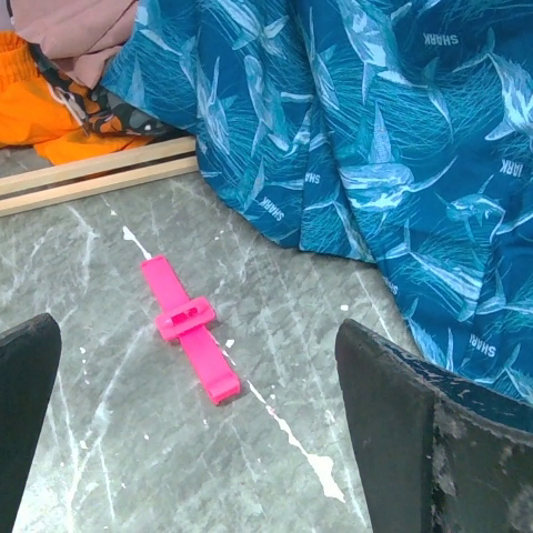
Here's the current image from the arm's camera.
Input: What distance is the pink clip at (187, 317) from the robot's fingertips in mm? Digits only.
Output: 276
